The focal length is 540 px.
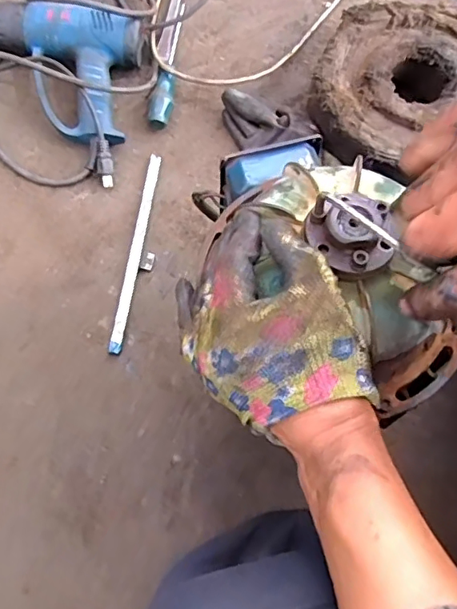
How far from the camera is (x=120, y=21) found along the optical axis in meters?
0.643

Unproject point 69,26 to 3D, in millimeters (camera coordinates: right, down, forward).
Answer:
(-206, -360, 655)

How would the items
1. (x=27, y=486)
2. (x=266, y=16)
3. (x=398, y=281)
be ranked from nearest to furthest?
(x=398, y=281) → (x=27, y=486) → (x=266, y=16)

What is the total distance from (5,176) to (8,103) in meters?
0.112

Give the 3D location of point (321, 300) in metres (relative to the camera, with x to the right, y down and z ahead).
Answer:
(0.052, -0.003, 0.305)

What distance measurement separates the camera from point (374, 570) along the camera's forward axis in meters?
0.268

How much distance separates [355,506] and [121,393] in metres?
0.365

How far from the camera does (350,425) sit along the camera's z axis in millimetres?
304

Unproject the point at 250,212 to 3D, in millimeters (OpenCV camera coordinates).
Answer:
(15, -63, 361)

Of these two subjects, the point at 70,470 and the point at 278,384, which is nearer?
the point at 278,384

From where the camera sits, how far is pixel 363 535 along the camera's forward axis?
0.909 ft

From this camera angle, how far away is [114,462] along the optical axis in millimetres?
587

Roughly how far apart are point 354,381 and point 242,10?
64.4 cm

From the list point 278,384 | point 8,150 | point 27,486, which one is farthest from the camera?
point 8,150

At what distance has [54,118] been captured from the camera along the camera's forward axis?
64.8 centimetres

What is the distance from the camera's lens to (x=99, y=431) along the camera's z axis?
591 millimetres

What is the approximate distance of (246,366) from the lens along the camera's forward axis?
1.012ft

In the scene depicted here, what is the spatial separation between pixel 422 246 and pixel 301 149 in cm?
24.3

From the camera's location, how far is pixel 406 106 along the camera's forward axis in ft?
2.067

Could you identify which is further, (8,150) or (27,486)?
(8,150)

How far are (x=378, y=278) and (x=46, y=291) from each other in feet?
1.365

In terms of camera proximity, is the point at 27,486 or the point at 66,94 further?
the point at 66,94

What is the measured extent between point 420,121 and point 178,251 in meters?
0.330
